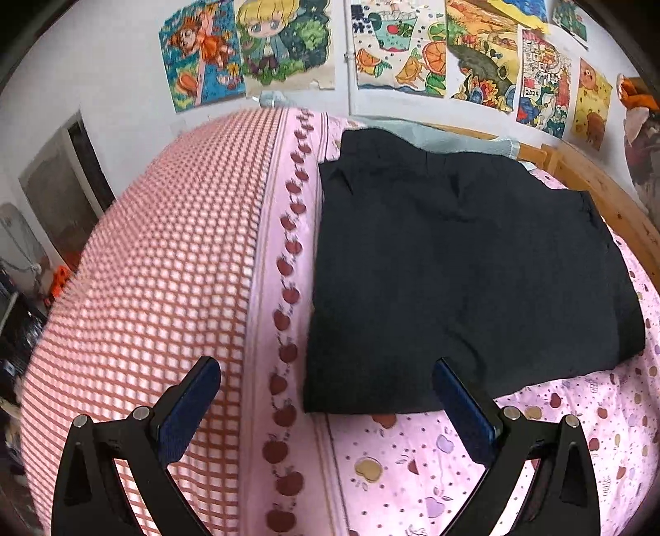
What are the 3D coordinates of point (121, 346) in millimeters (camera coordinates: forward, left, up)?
(129, 139, -41)

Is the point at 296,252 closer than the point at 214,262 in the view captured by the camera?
No

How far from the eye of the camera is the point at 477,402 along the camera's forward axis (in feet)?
0.24

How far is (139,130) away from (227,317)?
0.93 m

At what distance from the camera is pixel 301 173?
0.26 metres

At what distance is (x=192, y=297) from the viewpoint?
0.16 meters

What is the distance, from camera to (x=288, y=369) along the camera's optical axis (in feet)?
0.55

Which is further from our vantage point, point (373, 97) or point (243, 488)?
point (373, 97)

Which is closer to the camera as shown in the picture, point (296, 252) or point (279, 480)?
point (279, 480)

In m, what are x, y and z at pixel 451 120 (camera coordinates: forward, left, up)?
(0.575, -0.374, 0.495)

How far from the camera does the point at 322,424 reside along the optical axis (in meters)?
0.15

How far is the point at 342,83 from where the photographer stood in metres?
0.53

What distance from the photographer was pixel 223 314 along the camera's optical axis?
0.516 feet

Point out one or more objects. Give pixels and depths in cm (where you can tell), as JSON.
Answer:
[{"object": "red-and-white checked cover", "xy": [156, 255], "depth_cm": 17.1}, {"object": "pale blue cloth", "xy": [453, 140], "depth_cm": 51.5}, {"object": "bed", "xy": [433, 474], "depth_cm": 13.6}, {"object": "black garment", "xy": [462, 272]}]

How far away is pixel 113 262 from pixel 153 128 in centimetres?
78.5

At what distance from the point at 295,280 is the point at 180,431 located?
146mm

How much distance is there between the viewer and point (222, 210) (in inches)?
7.93

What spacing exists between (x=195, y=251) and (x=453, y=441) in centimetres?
25.1
